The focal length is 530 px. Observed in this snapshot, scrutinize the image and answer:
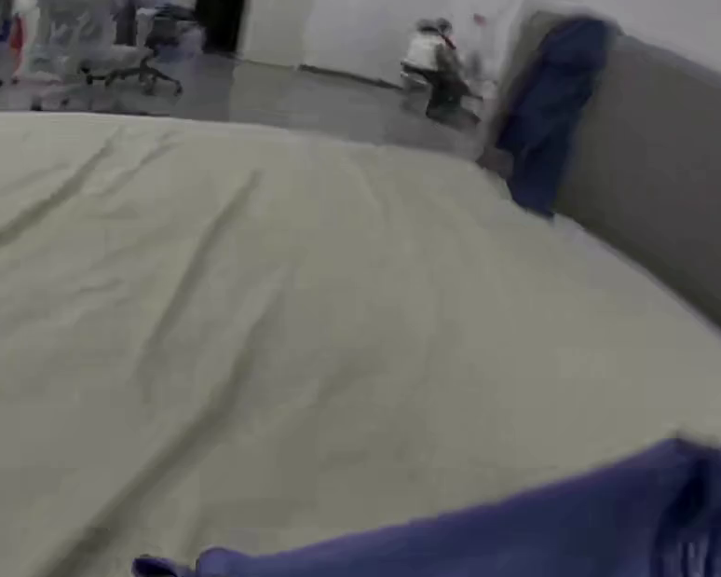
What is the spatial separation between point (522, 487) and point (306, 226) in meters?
0.456

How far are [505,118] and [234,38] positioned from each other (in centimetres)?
658.9

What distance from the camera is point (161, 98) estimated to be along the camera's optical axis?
3.614 m

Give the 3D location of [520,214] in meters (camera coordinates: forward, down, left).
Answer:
(1.225, -0.172, -0.377)

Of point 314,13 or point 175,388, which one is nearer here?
point 175,388

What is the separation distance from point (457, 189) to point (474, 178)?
0.706 ft

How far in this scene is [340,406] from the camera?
432 mm

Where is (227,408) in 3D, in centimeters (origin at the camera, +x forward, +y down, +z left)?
(38.5, 9.1, 9.8)

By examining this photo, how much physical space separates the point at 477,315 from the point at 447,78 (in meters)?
5.849

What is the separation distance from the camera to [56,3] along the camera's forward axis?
217.5cm

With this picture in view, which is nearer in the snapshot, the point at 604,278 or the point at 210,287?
the point at 210,287

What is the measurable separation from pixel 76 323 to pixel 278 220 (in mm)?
371

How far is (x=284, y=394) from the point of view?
421mm

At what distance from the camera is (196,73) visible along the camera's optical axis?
200.59 inches

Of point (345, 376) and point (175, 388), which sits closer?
point (175, 388)

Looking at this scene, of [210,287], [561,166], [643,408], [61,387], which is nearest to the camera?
[61,387]

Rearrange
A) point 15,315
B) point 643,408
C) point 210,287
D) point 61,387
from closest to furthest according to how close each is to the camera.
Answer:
point 61,387 < point 15,315 < point 210,287 < point 643,408

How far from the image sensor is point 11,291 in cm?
41.3

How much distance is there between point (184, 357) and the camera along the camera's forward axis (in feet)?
1.372

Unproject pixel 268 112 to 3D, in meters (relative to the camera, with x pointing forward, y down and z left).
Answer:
(4.030, -1.395, 0.660)

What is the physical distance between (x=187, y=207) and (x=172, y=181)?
98 mm

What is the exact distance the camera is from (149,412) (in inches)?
13.81

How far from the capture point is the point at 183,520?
28.7 centimetres
